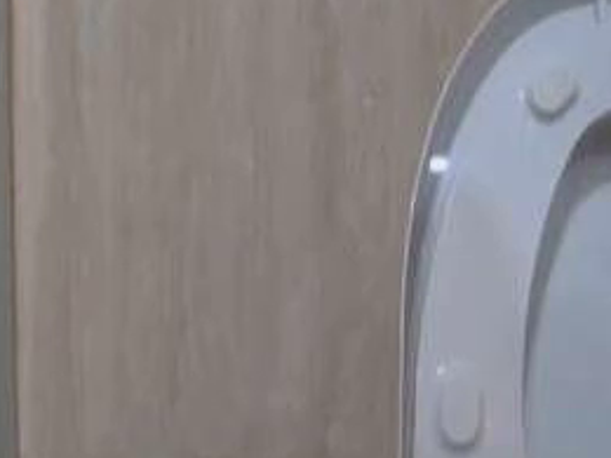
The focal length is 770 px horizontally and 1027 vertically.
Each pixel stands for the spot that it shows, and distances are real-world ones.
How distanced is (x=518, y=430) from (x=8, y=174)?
59.3 cm

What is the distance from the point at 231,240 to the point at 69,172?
191mm

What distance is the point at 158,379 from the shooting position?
85.6 cm

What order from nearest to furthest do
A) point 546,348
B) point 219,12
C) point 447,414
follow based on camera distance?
point 447,414
point 546,348
point 219,12

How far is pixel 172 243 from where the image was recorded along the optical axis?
855 millimetres

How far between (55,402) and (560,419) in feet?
1.836

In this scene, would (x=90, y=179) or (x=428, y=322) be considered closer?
(x=428, y=322)

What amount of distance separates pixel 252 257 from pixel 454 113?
0.334 meters

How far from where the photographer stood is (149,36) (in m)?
0.854

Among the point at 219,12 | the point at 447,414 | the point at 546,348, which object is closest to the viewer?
the point at 447,414

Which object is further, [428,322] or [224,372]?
[224,372]

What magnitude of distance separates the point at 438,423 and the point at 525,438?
0.318 ft

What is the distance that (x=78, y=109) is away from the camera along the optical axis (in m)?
0.855

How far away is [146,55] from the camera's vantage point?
0.855m

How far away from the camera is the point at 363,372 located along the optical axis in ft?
2.819

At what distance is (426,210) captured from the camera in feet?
1.875

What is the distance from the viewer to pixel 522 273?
0.545 meters

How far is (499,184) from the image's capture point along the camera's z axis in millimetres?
560

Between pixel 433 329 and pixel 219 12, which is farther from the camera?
pixel 219 12

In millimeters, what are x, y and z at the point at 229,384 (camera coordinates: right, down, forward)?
(-87, 133, 856)

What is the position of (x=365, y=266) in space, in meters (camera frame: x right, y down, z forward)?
(0.068, 0.033, 0.858)

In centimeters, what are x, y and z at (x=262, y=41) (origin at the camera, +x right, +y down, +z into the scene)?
(-4.8, -15.4, 85.5)

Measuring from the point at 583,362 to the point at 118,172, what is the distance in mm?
520
